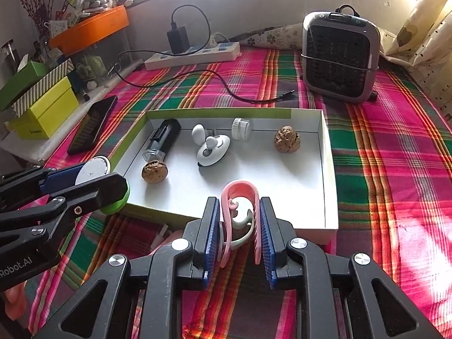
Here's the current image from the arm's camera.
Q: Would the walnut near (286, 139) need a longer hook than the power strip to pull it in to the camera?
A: No
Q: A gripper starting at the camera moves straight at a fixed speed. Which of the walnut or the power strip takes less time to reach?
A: The walnut
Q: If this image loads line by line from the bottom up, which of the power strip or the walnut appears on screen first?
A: The walnut
